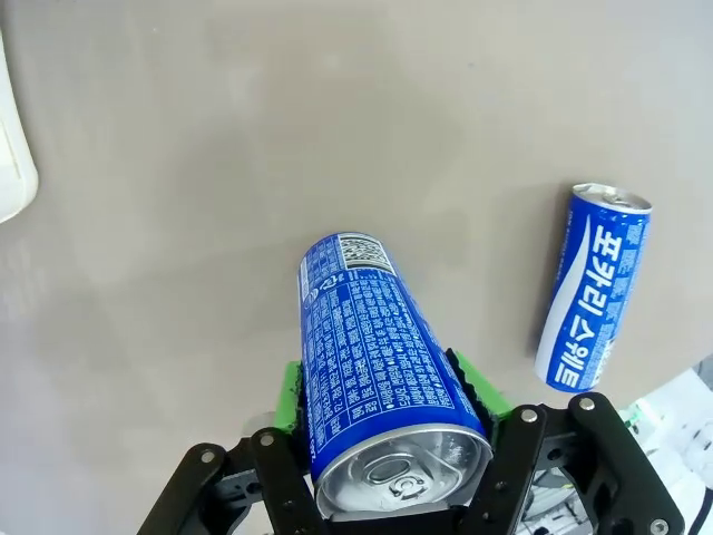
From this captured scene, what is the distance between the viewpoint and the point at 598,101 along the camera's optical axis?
0.659 feet

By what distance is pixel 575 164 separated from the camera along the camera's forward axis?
0.712 ft

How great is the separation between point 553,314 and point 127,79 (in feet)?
0.90

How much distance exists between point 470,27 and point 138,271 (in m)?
0.21

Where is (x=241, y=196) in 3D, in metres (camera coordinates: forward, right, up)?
(0.189, -0.057, 0.038)

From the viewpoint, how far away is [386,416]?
98 millimetres

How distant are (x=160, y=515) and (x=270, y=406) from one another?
6.93 inches

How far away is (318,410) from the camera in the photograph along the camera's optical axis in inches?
4.37

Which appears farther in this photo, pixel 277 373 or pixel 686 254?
pixel 686 254

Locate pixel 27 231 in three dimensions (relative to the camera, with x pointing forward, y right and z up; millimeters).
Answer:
(169, -182, 23)

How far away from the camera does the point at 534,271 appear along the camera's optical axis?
0.25 meters

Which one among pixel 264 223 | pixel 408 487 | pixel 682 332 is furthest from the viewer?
pixel 682 332

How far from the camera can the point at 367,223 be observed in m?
0.21

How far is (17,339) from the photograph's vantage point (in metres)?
0.19

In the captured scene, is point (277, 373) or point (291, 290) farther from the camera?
point (277, 373)

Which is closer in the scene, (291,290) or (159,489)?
(291,290)

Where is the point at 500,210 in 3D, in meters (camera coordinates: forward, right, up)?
(0.221, 0.082, 0.037)

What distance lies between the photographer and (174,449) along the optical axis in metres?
0.26

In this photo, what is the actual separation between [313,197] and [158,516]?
15.6 centimetres

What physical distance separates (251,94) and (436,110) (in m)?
0.09

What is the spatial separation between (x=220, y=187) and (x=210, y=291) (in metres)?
0.06

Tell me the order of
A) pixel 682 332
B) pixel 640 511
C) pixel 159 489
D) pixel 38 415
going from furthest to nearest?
pixel 682 332, pixel 159 489, pixel 38 415, pixel 640 511

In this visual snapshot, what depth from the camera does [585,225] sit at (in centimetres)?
20.2
